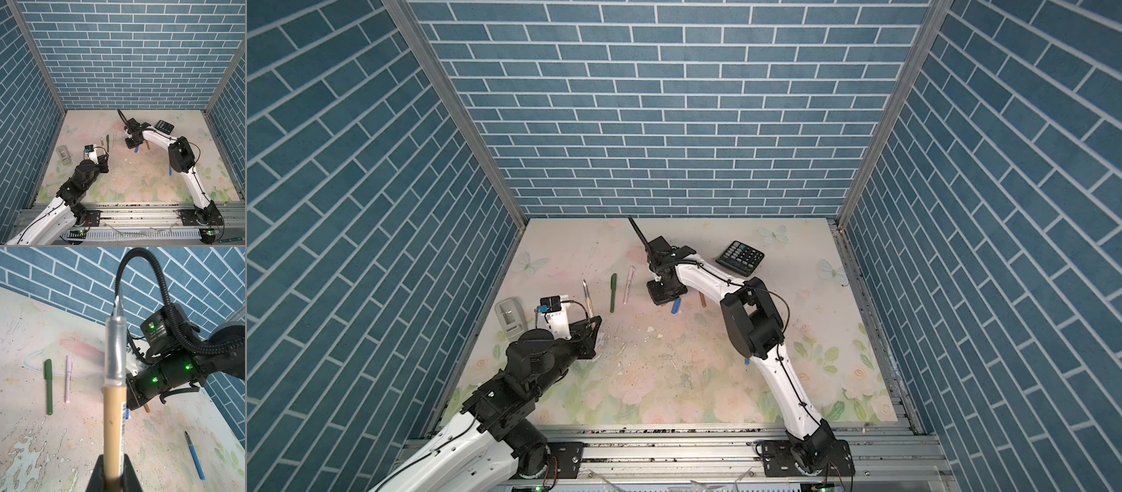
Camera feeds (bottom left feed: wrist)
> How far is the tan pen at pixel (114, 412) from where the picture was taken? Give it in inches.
2.4
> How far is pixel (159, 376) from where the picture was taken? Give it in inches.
9.2
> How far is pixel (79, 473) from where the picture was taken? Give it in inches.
9.0
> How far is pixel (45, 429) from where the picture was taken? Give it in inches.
9.6
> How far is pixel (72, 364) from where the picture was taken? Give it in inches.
14.6
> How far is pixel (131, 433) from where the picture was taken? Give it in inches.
13.4
